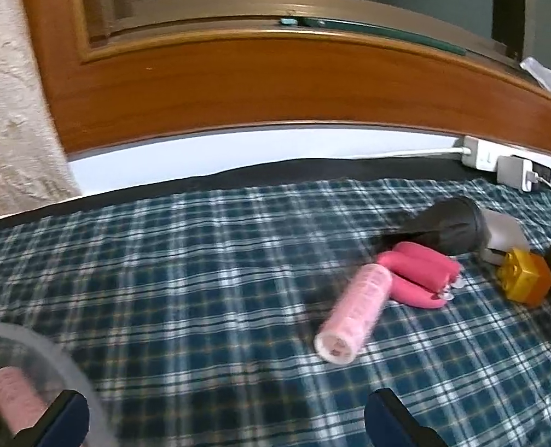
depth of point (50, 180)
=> I'd estimate 33.1 cm.
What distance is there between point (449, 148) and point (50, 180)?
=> ~51.3 cm
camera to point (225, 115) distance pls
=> The camera is 36.1 cm from point (225, 115).
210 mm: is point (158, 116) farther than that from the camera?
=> Yes
